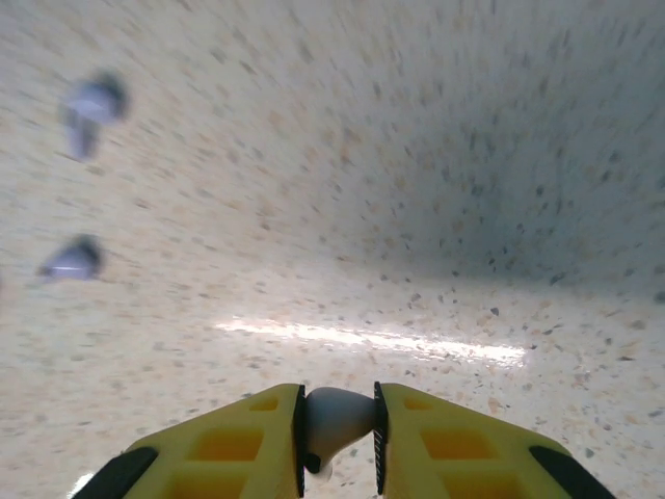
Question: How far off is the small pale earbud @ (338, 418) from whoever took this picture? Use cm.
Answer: About 8.9 centimeters.

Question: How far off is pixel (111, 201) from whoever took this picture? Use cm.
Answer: About 16.5 centimeters.

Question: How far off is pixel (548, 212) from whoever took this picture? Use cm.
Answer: About 12.2 centimeters.

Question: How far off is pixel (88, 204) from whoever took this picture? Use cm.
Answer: About 16.8 centimeters.

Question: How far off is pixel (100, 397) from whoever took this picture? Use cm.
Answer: About 19.2 centimeters.

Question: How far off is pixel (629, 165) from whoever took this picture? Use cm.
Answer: About 11.4 centimeters.

